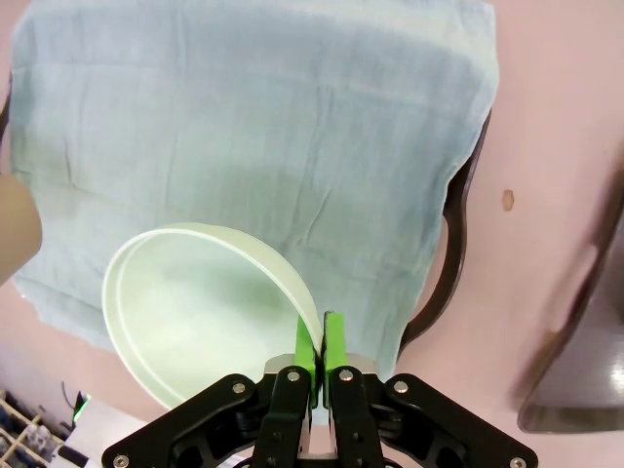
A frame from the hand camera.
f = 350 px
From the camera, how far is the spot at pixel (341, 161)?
0.225 m

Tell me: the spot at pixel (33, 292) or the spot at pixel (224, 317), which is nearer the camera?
the spot at pixel (224, 317)

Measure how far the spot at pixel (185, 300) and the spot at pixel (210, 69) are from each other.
0.153 m

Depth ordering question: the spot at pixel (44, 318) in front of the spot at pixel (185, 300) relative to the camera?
no

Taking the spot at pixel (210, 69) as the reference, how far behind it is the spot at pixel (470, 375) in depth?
0.067 m

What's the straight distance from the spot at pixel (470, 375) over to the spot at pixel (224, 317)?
0.231 m

